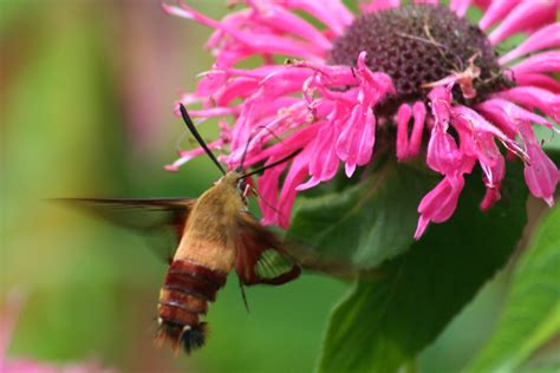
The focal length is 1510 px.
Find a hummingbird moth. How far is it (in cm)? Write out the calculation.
Position in the image: (204, 247)
Endpoints: (181, 105), (202, 344)
Apparent size = √((202 - 181)² + (344 - 105)²) = 240 px
Real size ≈ 4.4 cm
Distance from the camera = focal length × real size / apparent size = 1510 × 4.4 / 240 = 27.7 cm
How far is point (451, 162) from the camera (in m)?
0.260
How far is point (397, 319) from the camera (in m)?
0.291
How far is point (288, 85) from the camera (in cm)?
28.8
